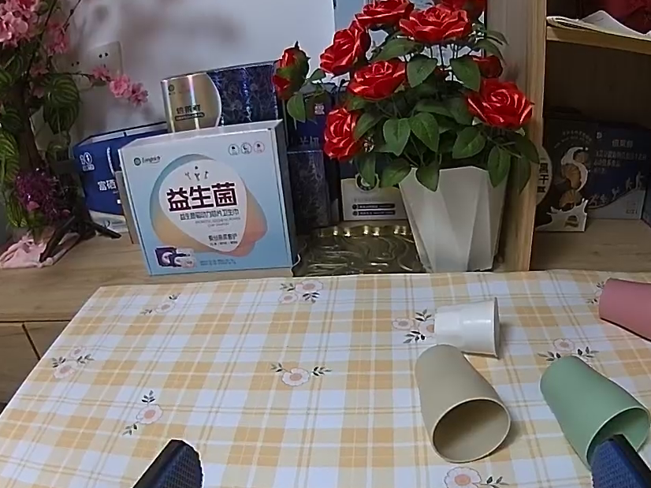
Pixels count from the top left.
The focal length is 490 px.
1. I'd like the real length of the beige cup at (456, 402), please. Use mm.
114
